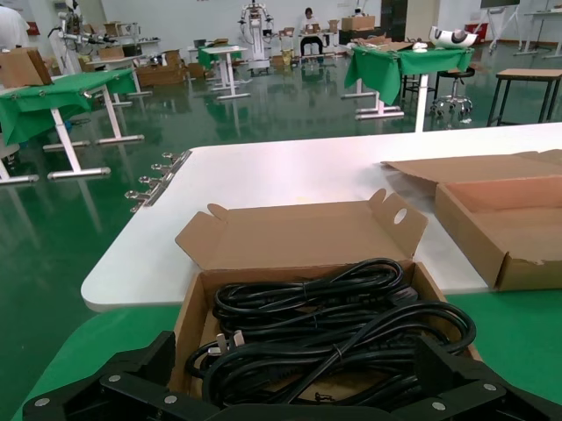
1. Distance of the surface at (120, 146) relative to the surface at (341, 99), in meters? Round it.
3.17 meters
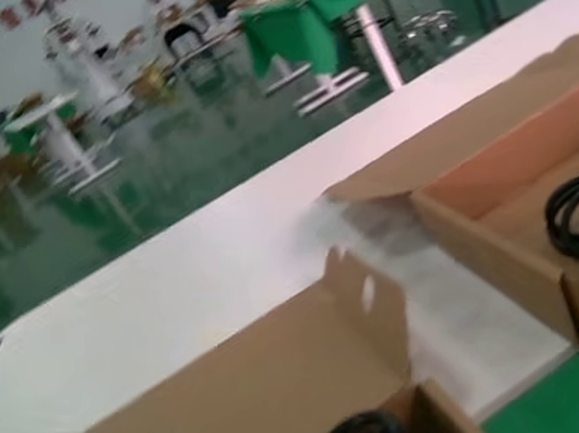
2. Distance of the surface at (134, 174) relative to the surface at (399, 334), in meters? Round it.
5.08 meters
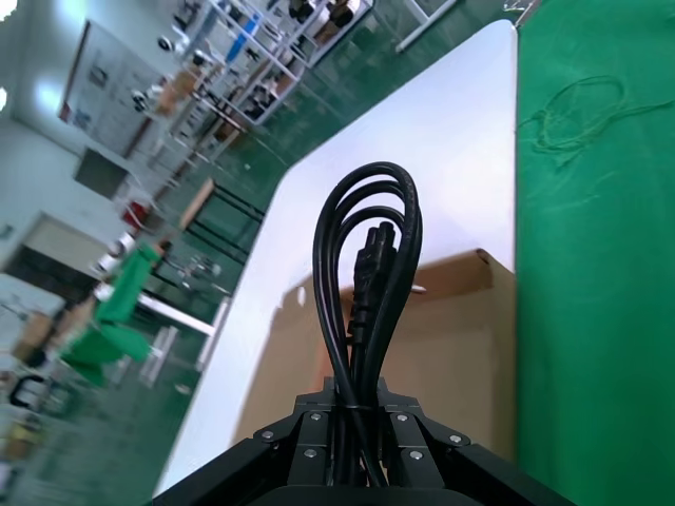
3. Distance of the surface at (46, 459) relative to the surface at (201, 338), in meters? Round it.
3.70 meters
